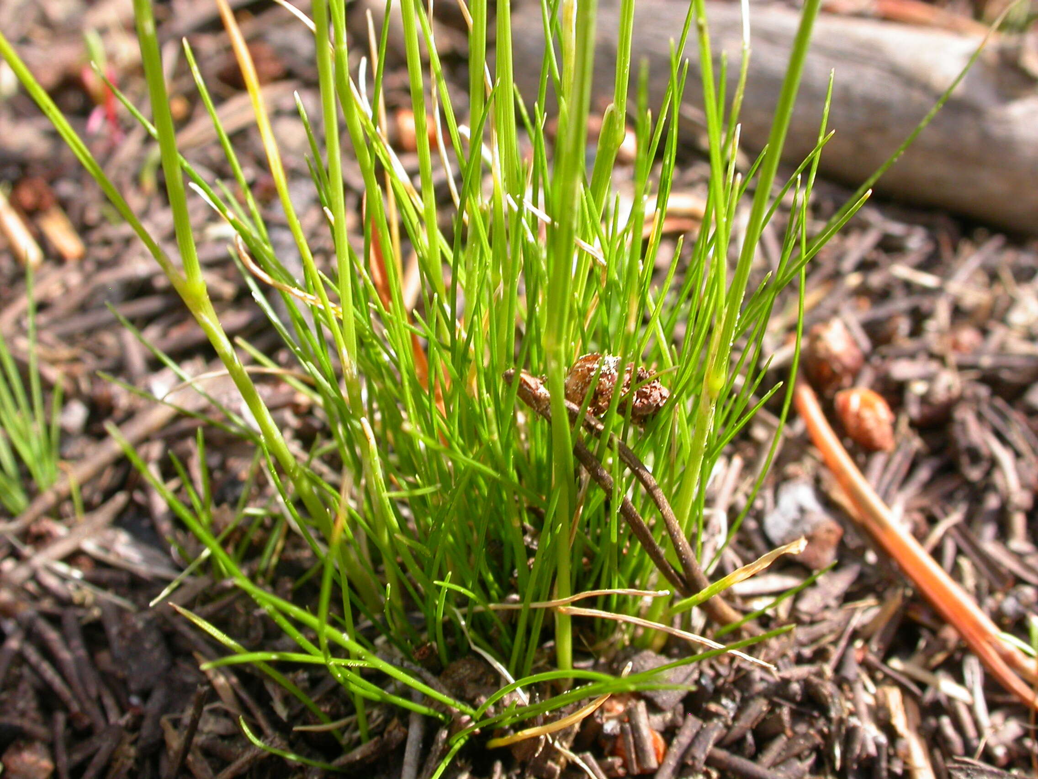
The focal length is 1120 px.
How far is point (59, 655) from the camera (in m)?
0.133
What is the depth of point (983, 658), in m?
0.130
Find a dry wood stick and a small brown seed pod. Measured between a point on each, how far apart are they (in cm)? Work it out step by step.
Dry wood stick: pixel (627, 509), depth: about 10.0 cm
Small brown seed pod: pixel (607, 386), depth: about 9.9 cm
Offset in the image plane: about 1.1 cm
Depth offset = 10.0 - 9.9 = 0.1 cm
Total distance = sqrt(offset in the image plane^2 + depth offset^2) = sqrt(1.1^2 + 0.1^2) = 1.1 cm
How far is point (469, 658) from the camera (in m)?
0.115
